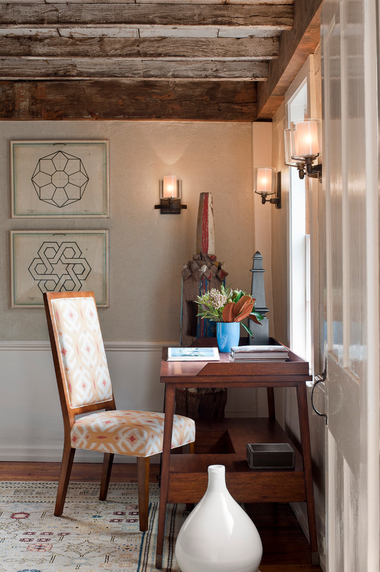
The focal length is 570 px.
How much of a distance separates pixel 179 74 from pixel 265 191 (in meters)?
0.87

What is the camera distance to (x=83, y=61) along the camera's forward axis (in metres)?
3.35

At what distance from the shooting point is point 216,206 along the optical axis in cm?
378

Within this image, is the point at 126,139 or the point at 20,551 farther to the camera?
the point at 126,139

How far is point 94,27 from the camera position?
102 inches

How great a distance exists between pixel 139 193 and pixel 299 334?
4.68 ft

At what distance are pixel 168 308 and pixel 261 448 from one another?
1464mm

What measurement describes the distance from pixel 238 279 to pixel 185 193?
67 centimetres

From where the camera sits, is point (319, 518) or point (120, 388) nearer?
point (319, 518)

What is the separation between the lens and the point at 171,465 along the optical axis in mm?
2575

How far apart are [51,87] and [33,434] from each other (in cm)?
227

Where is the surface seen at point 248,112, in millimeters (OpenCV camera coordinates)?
(383, -1124, 3720)

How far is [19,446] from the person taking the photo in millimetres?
3777

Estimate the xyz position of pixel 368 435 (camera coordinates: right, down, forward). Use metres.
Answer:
(0.33, 0.27, 1.04)

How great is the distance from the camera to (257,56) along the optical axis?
303cm

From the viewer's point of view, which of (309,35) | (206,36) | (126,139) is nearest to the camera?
(309,35)

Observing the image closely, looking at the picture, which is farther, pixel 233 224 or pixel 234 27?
pixel 233 224

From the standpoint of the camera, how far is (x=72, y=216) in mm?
3775

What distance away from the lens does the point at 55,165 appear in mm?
3763

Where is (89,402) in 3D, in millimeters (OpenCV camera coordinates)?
(-537, 625, 3050)

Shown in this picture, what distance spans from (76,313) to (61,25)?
141 cm

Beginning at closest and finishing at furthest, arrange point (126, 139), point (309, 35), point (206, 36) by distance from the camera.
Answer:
1. point (309, 35)
2. point (206, 36)
3. point (126, 139)

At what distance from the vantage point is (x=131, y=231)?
378cm
